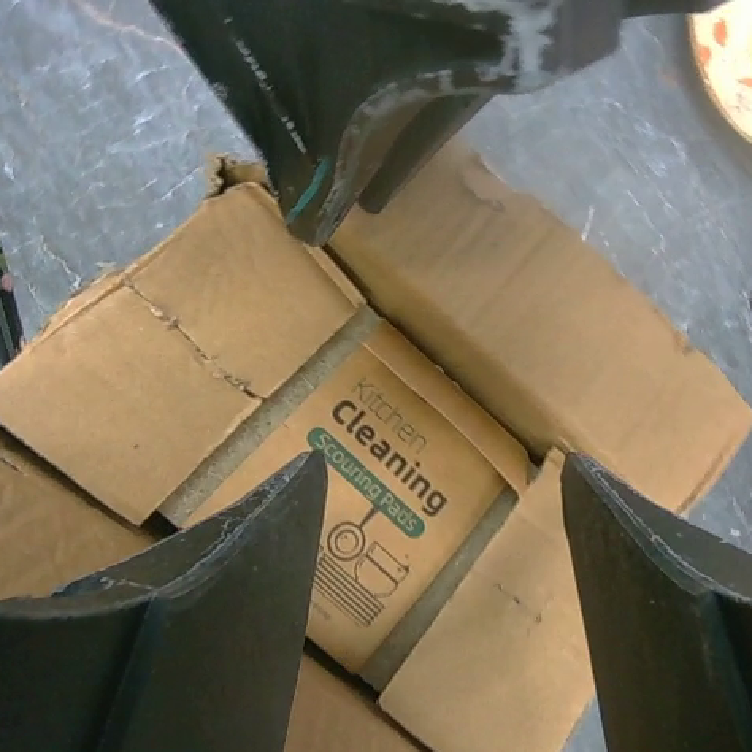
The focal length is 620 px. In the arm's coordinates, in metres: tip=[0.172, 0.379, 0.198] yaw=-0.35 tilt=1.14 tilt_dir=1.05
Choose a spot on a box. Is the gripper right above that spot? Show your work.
Box: pixel (203, 365)
Spot straight below the gripper: (376, 490)
Error right in the picture ≈ -0.058 m
Error up in the picture ≈ 0.036 m
Picture right, in the arm's axes = (cos(yaw), sin(yaw)) = (cos(-0.35), sin(-0.35)) = (0.939, -0.343)
Picture up, in the arm's axes = (-sin(yaw), cos(yaw)) = (0.343, 0.939)
Move = error right × picture right + error up × picture up = -0.058 × (0.939, -0.343) + 0.036 × (0.343, 0.939) = (-0.042, 0.054) m
New position = tip + move = (0.172, 0.379) + (-0.042, 0.054) = (0.130, 0.433) m
Length of the move = √((-0.042)² + 0.054²) = 0.068 m
Lined up (within 0.02 m)? 0.068 ≥ 0.02, so no
